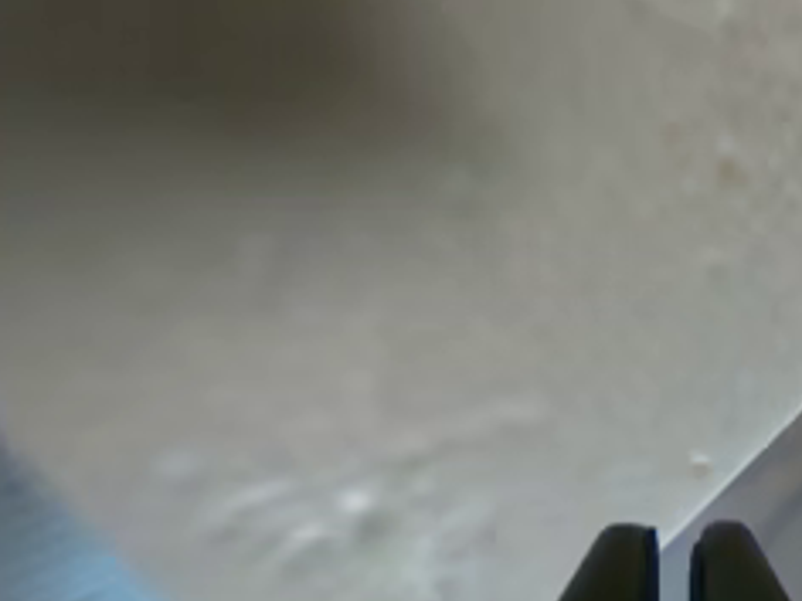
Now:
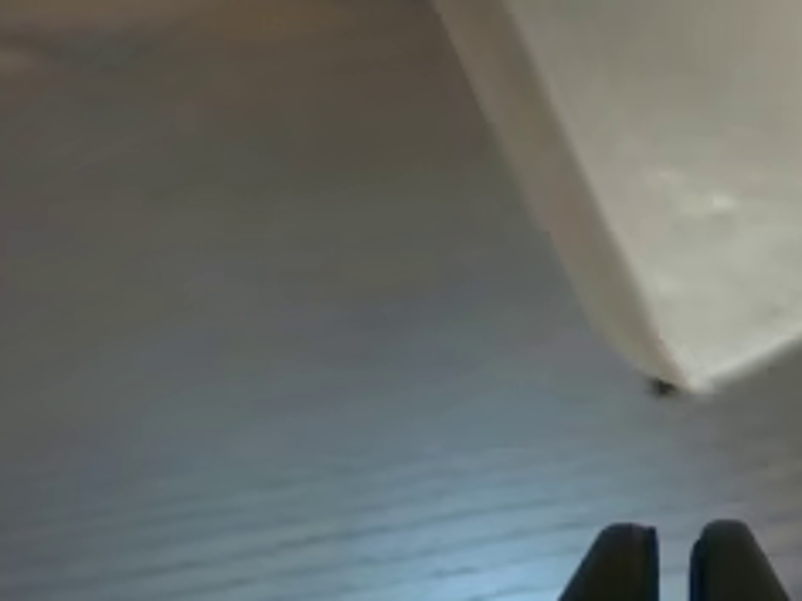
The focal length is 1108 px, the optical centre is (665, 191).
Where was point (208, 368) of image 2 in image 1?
out of view
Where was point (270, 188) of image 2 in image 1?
out of view
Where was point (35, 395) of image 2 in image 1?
out of view
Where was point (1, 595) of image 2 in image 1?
out of view
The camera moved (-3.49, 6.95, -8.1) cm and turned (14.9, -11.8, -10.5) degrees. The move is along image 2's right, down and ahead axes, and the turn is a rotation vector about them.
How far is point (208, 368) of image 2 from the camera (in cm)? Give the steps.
Same point in image 1: out of view, so can't triangulate
Depth: about 29.5 cm
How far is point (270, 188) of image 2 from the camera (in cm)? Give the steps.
Same point in image 1: out of view, so can't triangulate
Depth: about 29.9 cm
